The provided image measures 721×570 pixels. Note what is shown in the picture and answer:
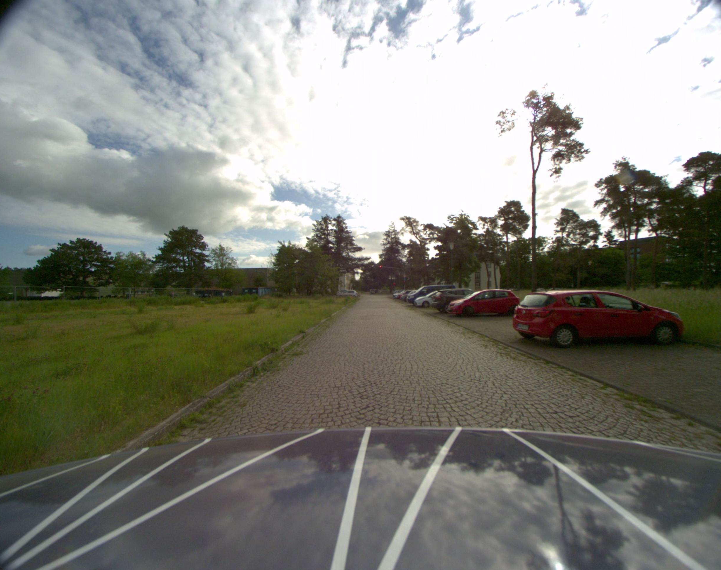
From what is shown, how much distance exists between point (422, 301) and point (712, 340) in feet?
56.5

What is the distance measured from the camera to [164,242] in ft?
221

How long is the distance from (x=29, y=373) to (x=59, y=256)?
312 ft

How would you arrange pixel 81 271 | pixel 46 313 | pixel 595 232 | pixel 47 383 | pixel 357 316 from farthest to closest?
pixel 81 271 → pixel 595 232 → pixel 46 313 → pixel 357 316 → pixel 47 383

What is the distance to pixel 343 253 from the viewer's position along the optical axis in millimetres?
77212

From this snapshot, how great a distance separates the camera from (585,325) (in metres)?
6.48

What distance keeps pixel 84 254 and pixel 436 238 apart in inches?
3556

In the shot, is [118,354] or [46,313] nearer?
[118,354]

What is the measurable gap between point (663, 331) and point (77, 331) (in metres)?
19.4

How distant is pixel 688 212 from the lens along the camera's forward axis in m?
37.4

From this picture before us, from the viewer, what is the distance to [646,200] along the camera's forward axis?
3740 centimetres

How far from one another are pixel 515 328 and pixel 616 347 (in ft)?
8.77

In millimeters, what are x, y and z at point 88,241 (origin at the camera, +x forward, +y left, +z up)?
(77189, 75171, 12014)

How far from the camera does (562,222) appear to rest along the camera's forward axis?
228 ft

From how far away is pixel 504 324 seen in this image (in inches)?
473

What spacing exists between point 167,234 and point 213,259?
11787mm

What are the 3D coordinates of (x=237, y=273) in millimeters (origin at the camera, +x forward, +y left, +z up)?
(78772, 35472, 3246)

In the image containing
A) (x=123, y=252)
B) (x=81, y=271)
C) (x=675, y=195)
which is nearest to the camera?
(x=675, y=195)

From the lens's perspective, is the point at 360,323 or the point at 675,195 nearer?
the point at 360,323

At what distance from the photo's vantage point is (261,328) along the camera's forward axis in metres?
10.8

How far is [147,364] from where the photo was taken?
5.77 m

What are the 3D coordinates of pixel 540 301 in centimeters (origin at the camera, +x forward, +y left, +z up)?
(732, -507, -47)

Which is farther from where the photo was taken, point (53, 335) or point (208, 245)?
point (208, 245)
